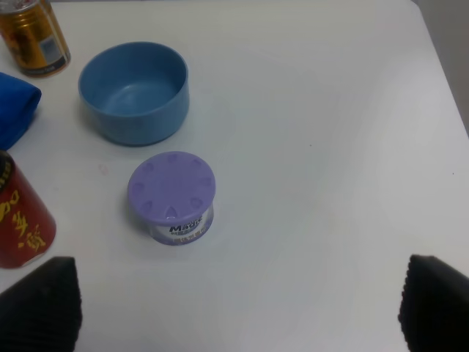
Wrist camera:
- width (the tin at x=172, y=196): 74 mm.
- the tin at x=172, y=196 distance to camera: 384 mm.
